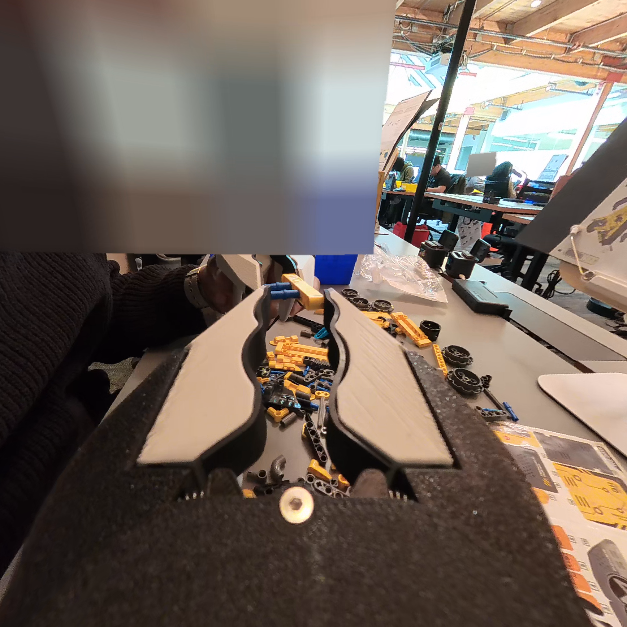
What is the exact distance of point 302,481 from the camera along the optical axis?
22.2 cm

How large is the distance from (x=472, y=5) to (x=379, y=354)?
76.55 inches

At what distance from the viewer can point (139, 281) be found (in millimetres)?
345

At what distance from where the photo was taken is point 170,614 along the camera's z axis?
39 mm

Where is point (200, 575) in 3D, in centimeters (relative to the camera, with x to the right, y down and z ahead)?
(-1.7, 3.9, 4.2)

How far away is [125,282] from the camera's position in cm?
35.1

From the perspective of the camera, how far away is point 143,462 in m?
0.060

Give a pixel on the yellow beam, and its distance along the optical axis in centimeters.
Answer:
(303, 292), 16.0 centimeters

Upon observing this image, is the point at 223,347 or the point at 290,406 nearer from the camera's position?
the point at 223,347

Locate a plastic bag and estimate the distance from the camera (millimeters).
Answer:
(399, 273), 613 millimeters

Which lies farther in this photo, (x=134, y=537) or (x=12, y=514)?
(x=12, y=514)

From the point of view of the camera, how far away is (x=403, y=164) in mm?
5031

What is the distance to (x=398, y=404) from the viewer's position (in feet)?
0.250

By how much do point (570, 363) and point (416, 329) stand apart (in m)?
0.222

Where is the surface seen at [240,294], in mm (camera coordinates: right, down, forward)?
(-55, -14, 215)

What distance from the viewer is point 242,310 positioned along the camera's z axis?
0.113m

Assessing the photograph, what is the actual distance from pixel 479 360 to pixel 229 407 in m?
0.425

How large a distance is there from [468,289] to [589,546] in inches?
18.07

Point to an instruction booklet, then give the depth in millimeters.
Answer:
[613,228], 334 millimeters

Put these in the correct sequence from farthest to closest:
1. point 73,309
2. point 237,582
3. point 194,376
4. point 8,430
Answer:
point 73,309 → point 8,430 → point 194,376 → point 237,582
